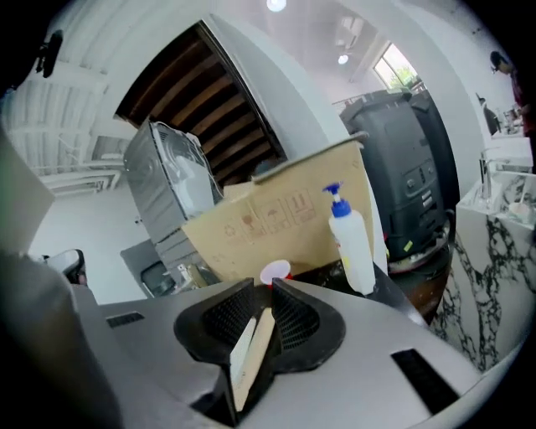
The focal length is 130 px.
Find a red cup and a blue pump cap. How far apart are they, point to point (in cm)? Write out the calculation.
Red cup: at (276, 271), depth ≈ 27.3 cm
Blue pump cap: at (340, 208), depth ≈ 18.3 cm
Offset across the image ≈ 16.8 cm
Depth offset = 27.3 − 18.3 = 9.0 cm
Straight-line distance = √(offset across the image² + depth offset²) = √(16.8² + 9.0²) = 19.1 cm
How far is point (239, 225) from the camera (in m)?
0.298
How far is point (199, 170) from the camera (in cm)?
86.5
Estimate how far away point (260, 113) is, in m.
1.494
